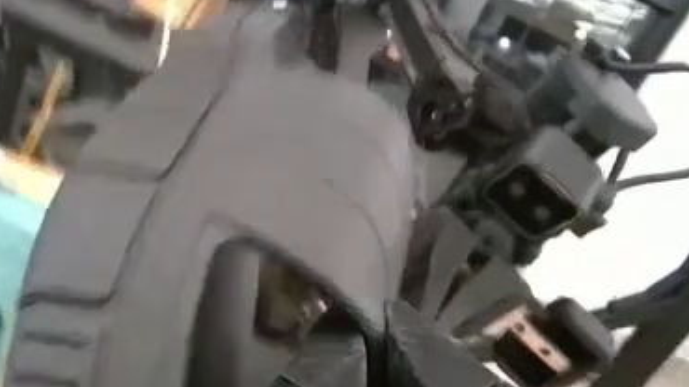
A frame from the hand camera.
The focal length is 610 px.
Input: Which of the point at column 364, row 116 or the point at column 198, row 265 is the shorter distance from the camera?
Output: The point at column 198, row 265.
Input: How far into the scene is the point at column 520, row 231, counting from the camera? No need to be exact. Don't use digits.
Output: Thirty-six centimetres.
Input: So how far is the point at column 302, row 108 from the point at column 280, row 252? No need to be exact. Don't use digits.
Output: Three centimetres.
Input: how far away is the point at column 280, row 252 from the camera in this shot
No need to be exact. Don't use digits.
Output: Nine centimetres.
Input: How far away from the viewer does the point at column 302, row 108 sit? No need to be exact. Don't use digits.
Output: Eleven centimetres.
Input: Give the depth of the point at column 285, row 213 relative to the camera. No need to be exact. Don't use digits.
Output: Ten centimetres.
